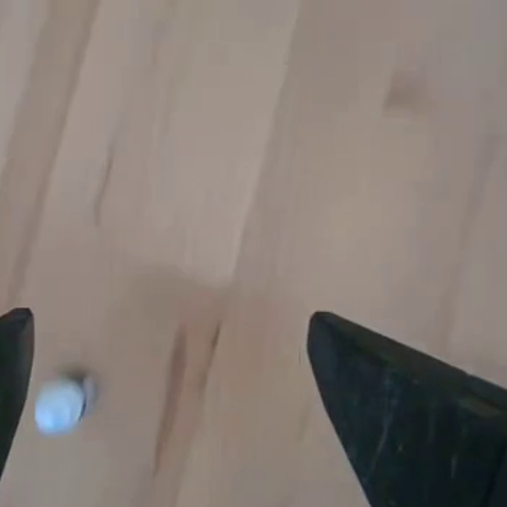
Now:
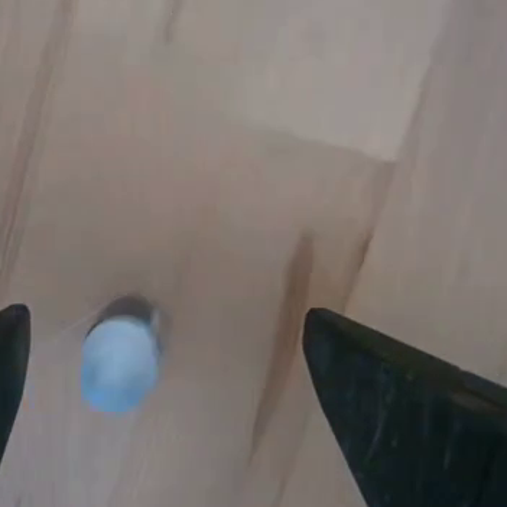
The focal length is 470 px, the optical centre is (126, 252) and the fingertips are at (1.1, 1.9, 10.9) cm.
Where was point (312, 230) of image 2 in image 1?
[185, 327]
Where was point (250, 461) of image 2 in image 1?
[152, 479]
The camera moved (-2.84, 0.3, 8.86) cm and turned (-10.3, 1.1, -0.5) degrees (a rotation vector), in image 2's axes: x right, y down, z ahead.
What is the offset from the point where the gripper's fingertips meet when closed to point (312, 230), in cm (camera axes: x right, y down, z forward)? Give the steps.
Match in image 1: (185, 327)
Lens distortion: small
With the camera's turn undone = (185, 327) rotated by (10.3, -1.1, 0.5) degrees = (175, 242)
Shift in x = 175 - 312 = -137 px
Pixels from centre = 175 - 126 = 49 px
Depth = (focal length * move right - pixels from centre * move ahead) / shift = (470 * (-2.84) - 49 * 8.86) / (-137) = (-1334.8 - 434.14) / (-137) = -1768.94 / (-137) = 12.9 cm
Right of the camera = (x - centre x) * depth / focal length = (312 - 126) * 12.9 / 470 = 5.1 cm
Down from the camera = (y - centre y) * depth / focal length = (230 - 252) * 12.9 / 470 = -0.6 cm
From the fingertips = (right, down, depth) - fingertips = (5.1, -0.6, 12.9) - (1.1, 1.9, 10.9) = (4.0, -2.5, 2.0) cm
Would the fingertips close on that exact spot? no
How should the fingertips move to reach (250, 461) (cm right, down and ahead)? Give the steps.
Match in image 1: (152, 479)
Lens distortion: small
With the camera's turn undone = (152, 479) rotated by (10.3, -1.1, 0.5) degrees = (140, 382)
Shift in x = 140 - 250 = -110 px
Pixels from centre = 140 - 126 = 14 px
Depth = (focal length * move right - pixels from centre * move ahead) / shift = (470 * (-2.84) - 14 * 8.86) / (-110) = (-1334.8 - 124.04) / (-110) = -1458.84 / (-110) = 13.3 cm
Right of the camera = (x - centre x) * depth / focal length = (250 - 126) * 13.3 / 470 = 3.5 cm
Down from the camera = (y - centre y) * depth / focal length = (461 - 252) * 13.3 / 470 = 5.9 cm
From the fingertips = (right, down, depth) - fingertips = (3.5, 5.9, 13.3) - (1.1, 1.9, 10.9) = (2.4, 4.0, 2.4) cm
Would the fingertips close on that exact spot? no
